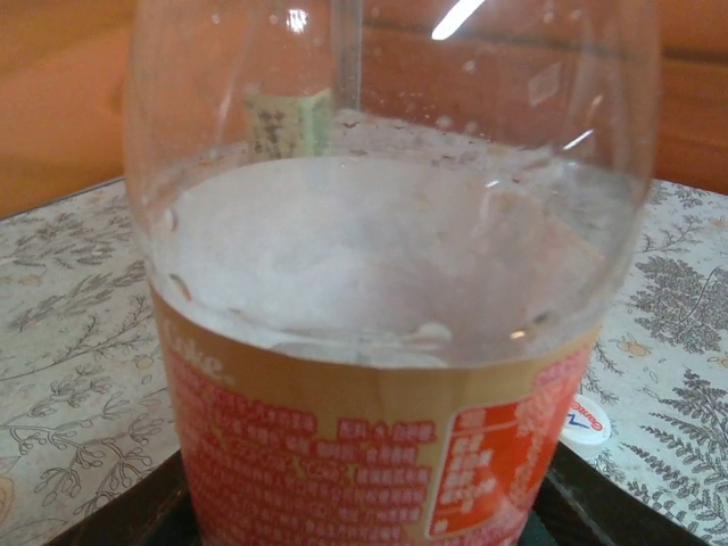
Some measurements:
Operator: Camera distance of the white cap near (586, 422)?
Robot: 21.5cm
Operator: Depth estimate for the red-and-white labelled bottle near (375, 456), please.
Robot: 4.9cm
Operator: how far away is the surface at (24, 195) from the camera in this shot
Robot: 43.6cm
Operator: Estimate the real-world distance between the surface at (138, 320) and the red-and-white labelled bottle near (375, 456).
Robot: 27.7cm
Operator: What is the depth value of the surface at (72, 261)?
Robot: 33.5cm
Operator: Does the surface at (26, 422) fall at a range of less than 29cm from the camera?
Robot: yes
